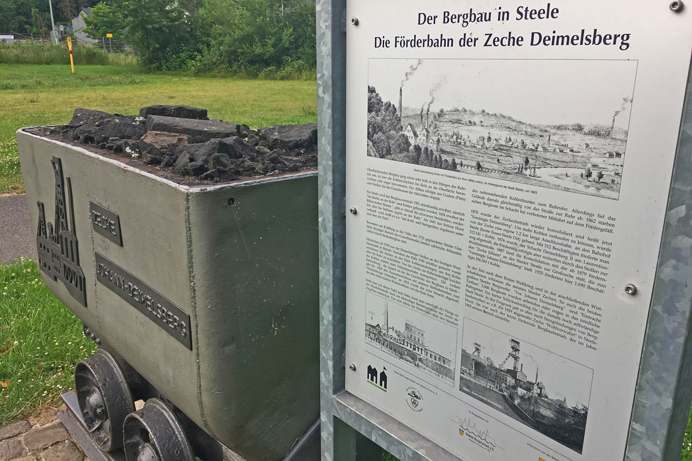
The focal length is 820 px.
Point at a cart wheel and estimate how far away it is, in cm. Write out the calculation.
Position in the image: (103, 399)
Endpoints: (96, 351), (111, 450)
Size in pixels = √((111 − 96)² + (450 − 351)²) = 100 px
Real size ≈ 34.1 cm
Depth = focal length × real size ÷ size in pixels = 820 × 34.1 ÷ 100 = 279.6 cm
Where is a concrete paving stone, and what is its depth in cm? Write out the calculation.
Position in the image: (45, 437)
Endpoints: (24, 444), (66, 430)
Size in pixels = √((66 − 24)² + (444 − 430)²) = 44 px
Real size ≈ 16.2 cm
Depth = focal length × real size ÷ size in pixels = 820 × 16.2 ÷ 44 = 301.9 cm
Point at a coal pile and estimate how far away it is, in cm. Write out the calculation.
Position in the image: (196, 142)
Endpoints: (51, 128), (316, 155)
Size in pixels = √((316 − 51)² + (155 − 128)²) = 266 px
Real size ≈ 85.7 cm
Depth = focal length × real size ÷ size in pixels = 820 × 85.7 ÷ 266 = 264.2 cm
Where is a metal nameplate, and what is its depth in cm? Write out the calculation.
Position in the image: (145, 299)
Endpoints: (94, 253), (191, 342)
Size in pixels = √((191 − 94)² + (342 − 253)²) = 132 px
Real size ≈ 37.5 cm
Depth = focal length × real size ÷ size in pixels = 820 × 37.5 ÷ 132 = 233.0 cm
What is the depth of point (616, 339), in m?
1.604
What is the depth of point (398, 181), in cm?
186.2
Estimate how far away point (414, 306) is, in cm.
188.3
